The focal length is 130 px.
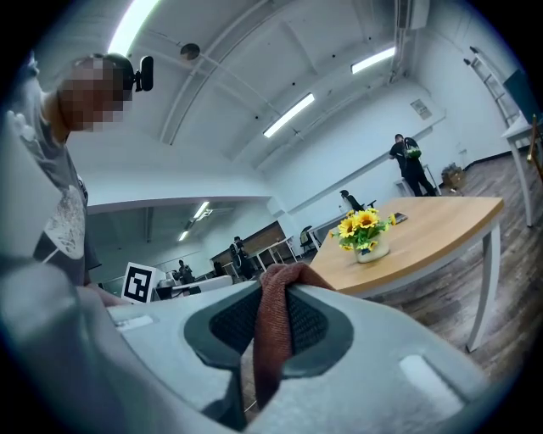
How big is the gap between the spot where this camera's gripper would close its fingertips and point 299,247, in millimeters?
3907

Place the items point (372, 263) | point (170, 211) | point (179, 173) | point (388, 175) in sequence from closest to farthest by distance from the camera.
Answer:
point (372, 263) < point (179, 173) < point (388, 175) < point (170, 211)

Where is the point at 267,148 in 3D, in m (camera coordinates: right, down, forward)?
(-0.163, -2.013, 3.415)

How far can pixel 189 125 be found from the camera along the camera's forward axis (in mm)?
1886

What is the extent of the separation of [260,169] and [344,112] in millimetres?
3004

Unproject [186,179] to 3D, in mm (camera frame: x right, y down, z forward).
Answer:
(-1574, -713, 2004)

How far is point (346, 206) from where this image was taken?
2810mm

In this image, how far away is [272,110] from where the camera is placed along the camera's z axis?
2375mm

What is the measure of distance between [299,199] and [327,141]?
1841 millimetres

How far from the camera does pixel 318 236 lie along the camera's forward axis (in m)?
3.596

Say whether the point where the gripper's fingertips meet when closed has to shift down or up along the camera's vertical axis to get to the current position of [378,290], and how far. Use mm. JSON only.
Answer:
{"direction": "down", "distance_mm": 142}

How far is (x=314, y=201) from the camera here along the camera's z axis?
3.605 meters

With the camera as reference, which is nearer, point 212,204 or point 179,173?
point 179,173

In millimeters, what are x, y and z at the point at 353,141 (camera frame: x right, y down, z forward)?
(2061, -2001, 2692)

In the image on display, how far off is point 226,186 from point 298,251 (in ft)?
9.118

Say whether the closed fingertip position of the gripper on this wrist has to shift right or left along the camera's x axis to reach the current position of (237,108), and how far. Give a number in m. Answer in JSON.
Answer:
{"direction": "left", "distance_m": 0.699}

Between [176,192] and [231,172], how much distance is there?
1495mm

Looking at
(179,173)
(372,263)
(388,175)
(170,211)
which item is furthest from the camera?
(170,211)

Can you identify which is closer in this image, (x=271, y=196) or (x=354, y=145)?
(x=354, y=145)

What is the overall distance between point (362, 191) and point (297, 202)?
1835 millimetres

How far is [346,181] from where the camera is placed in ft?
10.056

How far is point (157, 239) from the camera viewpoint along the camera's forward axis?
4230 mm

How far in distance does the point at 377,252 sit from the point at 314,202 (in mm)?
3423

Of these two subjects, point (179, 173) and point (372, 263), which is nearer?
point (372, 263)

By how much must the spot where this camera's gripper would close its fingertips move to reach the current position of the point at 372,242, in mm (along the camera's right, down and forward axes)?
(303, 17, 220)

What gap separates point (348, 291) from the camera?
1.027 feet

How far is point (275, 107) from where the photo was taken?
2274 millimetres
